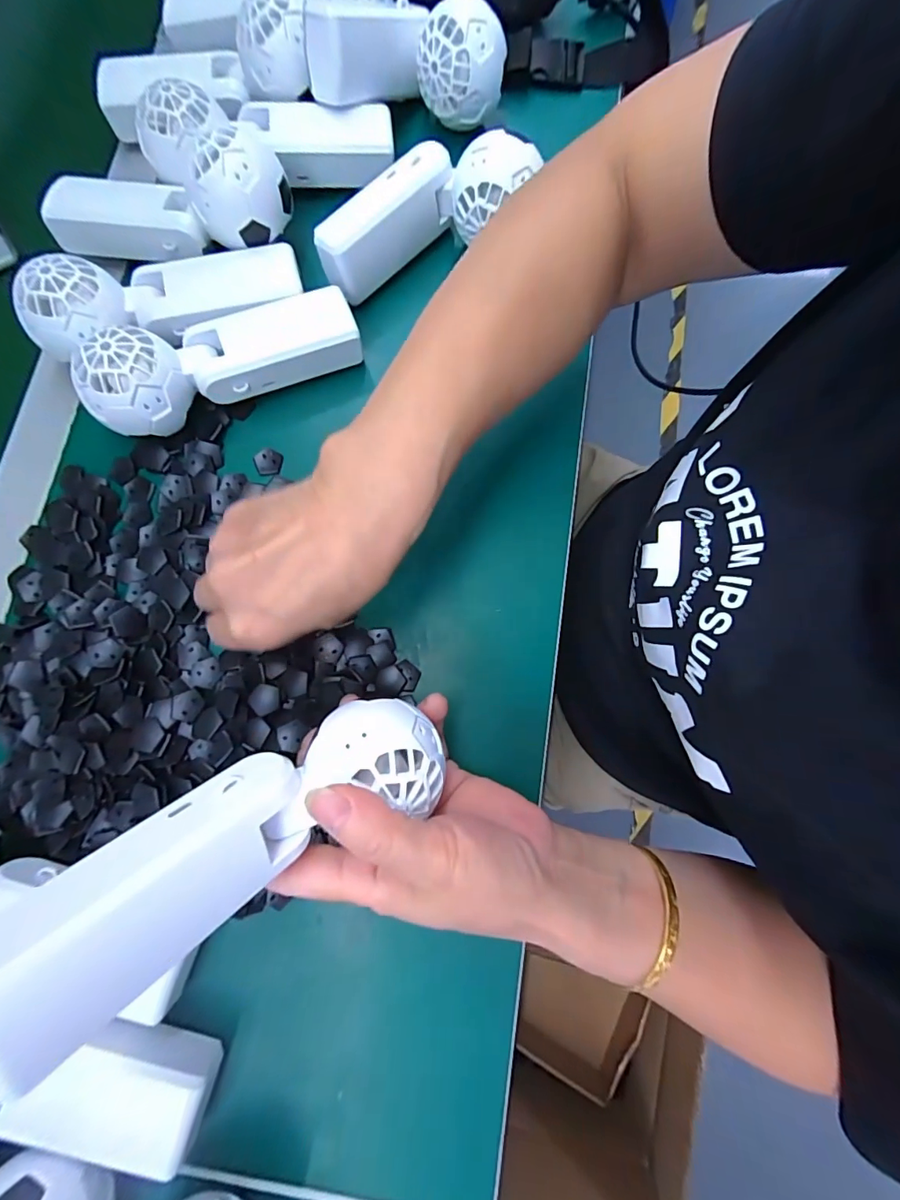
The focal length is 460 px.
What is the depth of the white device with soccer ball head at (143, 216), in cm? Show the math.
Edges: (58, 245), (284, 173)
Real span ≈ 15.7 cm
Span in pixels = √((284 − 58)² + (245 − 173)²) = 237 px
Distance from the camera = focal length × real span ÷ span in pixels = 460 × 15.7 ÷ 237 = 30.5 cm
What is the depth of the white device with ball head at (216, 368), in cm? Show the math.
Edges: (75, 394), (360, 340)
Real span ≈ 18.5 cm
Span in pixels = √((360 − 75)² + (394 − 340)²) = 290 px
Distance from the camera = focal length × real span ÷ span in pixels = 460 × 18.5 ÷ 290 = 29.3 cm
